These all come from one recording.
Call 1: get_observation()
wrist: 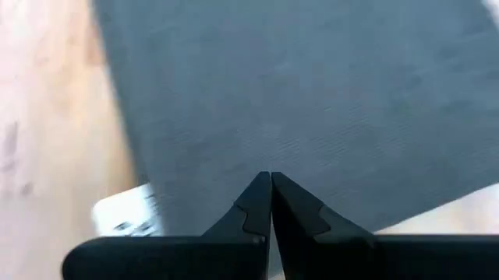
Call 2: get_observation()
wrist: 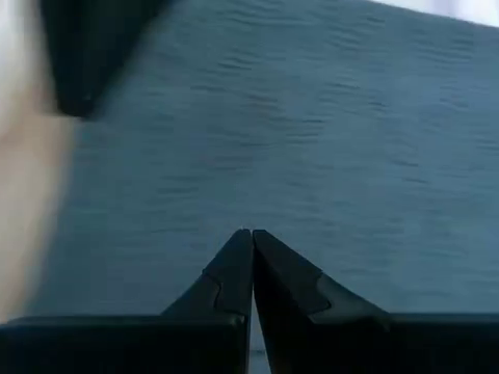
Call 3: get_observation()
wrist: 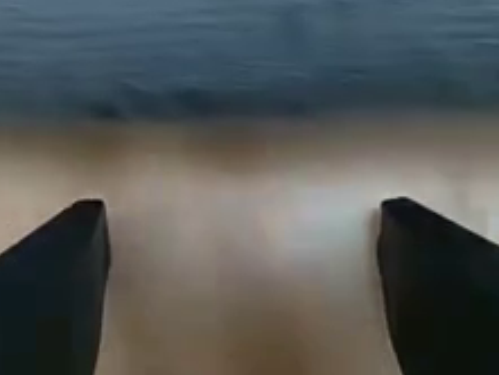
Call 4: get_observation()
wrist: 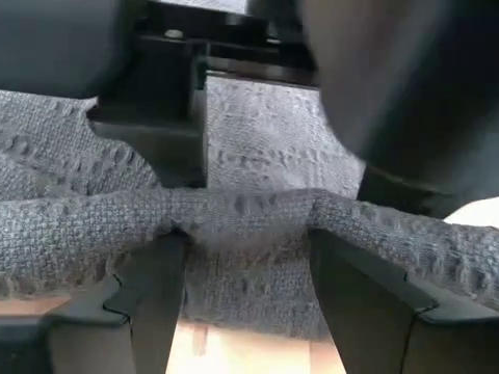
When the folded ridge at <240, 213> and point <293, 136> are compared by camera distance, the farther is point <293, 136>.
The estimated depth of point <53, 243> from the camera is 100 millimetres.
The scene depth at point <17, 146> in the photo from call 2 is 153 millimetres.
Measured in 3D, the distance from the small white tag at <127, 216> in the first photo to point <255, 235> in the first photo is 96 millimetres.
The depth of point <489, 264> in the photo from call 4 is 110 millimetres.
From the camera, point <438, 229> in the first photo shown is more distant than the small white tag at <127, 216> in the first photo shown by 25 millimetres.
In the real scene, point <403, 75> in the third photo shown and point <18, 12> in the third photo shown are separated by 57 millimetres, point to point.
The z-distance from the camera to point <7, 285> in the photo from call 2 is 132 millimetres.
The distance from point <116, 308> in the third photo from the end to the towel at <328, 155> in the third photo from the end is 137 millimetres.
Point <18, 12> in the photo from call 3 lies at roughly 105 millimetres from the camera.
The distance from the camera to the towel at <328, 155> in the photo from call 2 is 199 millimetres.
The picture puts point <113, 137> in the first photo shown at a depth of 133 millimetres.
